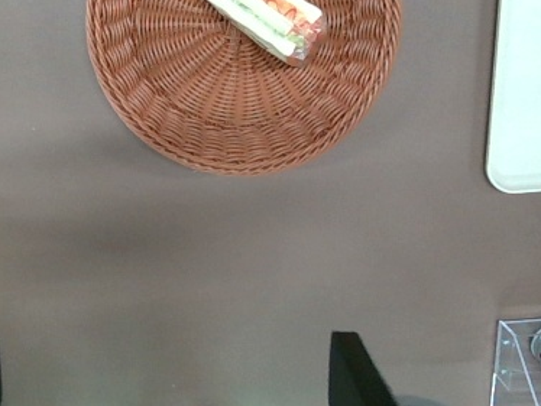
Point to the basket.
Answer:
(180, 96)
What distance separates the surface at (493, 369) from the surface at (216, 192)? Round it. Spell it out.
Answer:
Forty-two centimetres.
